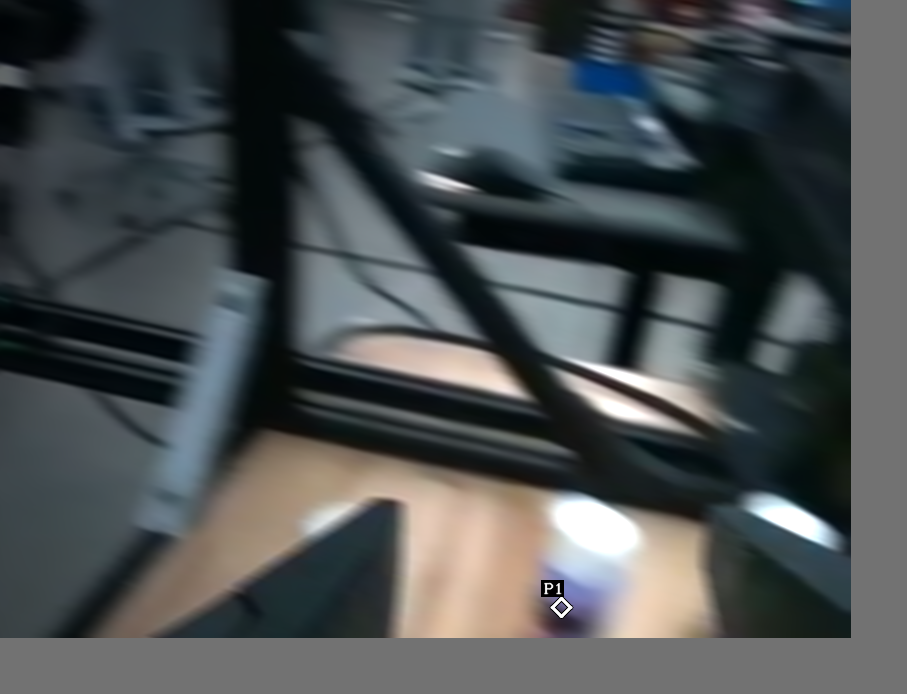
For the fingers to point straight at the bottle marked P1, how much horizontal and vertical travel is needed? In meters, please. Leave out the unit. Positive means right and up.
[+0.019, -0.127]

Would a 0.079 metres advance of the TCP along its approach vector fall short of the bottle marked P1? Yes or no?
Yes.

